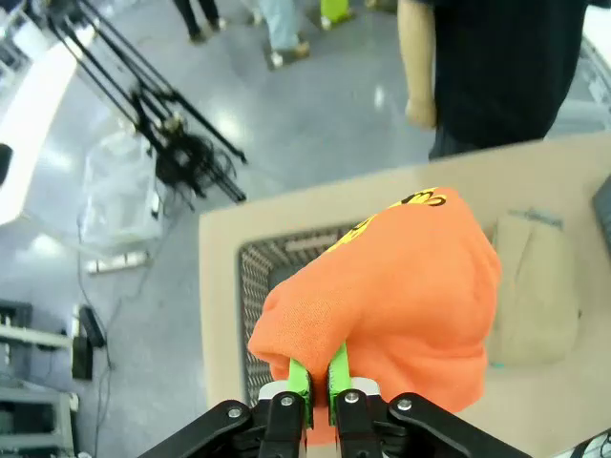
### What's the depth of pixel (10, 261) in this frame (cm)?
~215.7 cm.

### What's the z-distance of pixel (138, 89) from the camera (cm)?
~102.0 cm.

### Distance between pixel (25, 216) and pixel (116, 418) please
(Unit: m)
~1.130 m.

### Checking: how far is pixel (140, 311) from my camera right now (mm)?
~1638 mm.

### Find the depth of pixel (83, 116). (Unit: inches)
~96.6 in.

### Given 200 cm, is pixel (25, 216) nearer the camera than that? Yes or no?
Yes.

